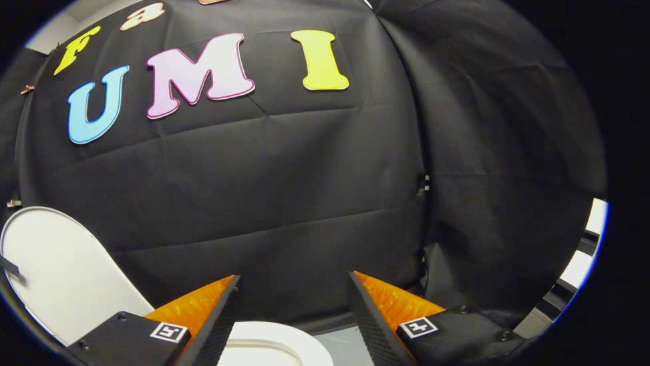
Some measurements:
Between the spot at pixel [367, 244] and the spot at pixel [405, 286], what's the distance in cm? 35.5cm
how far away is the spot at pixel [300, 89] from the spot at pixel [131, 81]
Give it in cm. 60.0cm
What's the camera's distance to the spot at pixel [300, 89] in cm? 62.4cm
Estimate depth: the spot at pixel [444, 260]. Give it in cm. 73.9cm
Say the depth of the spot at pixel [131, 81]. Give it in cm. 44.1cm
